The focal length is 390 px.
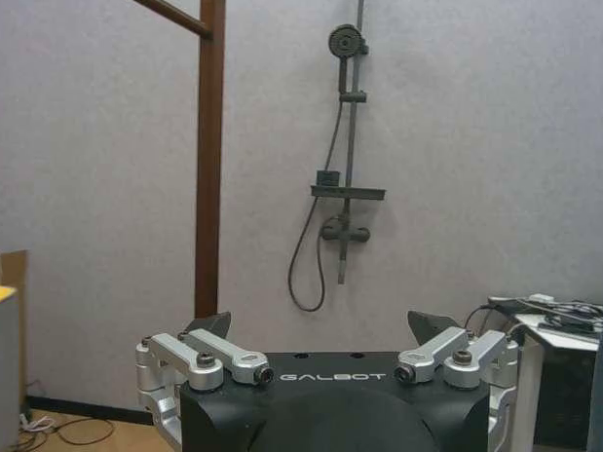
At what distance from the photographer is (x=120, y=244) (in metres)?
1.659

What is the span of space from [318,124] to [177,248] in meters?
0.780

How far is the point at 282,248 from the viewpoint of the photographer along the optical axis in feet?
5.139

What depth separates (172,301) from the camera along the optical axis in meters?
1.647

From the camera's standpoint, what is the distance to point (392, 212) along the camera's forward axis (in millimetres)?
1502

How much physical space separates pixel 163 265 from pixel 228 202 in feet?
1.334

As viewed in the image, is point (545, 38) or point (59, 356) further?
point (59, 356)

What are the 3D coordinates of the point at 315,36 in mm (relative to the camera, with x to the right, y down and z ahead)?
(53, -733, 1487)

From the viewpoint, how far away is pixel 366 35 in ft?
4.785

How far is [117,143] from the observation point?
64.04 inches

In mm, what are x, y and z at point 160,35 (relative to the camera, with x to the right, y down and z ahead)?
(-578, -780, 1567)

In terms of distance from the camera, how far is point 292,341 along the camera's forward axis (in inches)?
62.63

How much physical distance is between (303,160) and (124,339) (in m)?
1.119

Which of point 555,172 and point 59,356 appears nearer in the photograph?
point 555,172

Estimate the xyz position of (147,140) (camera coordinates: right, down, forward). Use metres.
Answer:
(-0.646, -0.358, 1.608)

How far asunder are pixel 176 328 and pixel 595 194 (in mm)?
1734

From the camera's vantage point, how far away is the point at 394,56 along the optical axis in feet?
4.778

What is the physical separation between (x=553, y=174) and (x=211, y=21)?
131.8 cm

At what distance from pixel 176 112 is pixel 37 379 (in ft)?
4.603

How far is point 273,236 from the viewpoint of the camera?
1.568 m
